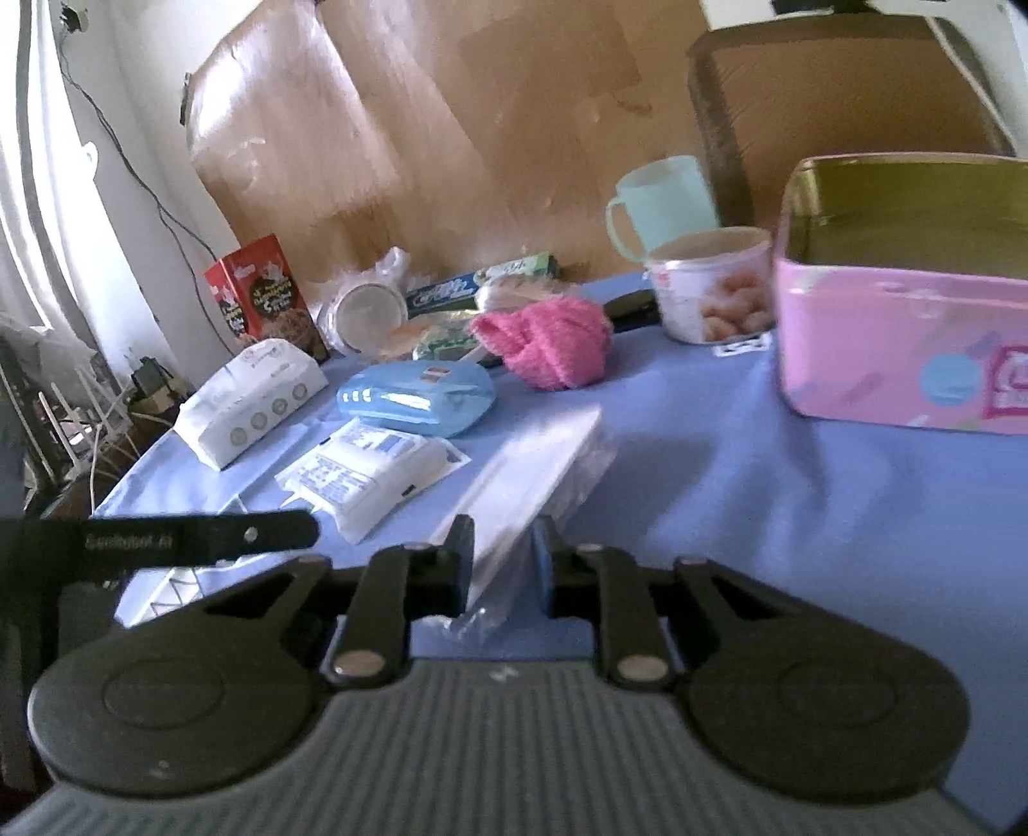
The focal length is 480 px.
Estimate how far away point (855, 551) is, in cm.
12.0
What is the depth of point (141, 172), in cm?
61.9
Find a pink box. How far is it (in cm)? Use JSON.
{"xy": [854, 280], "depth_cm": 13.2}
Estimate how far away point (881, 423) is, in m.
0.155
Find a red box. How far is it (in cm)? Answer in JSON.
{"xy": [251, 283], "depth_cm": 51.5}
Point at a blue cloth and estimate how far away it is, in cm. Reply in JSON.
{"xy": [901, 529], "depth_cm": 11.6}
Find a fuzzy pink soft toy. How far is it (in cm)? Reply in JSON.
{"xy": [554, 343], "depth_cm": 26.6}
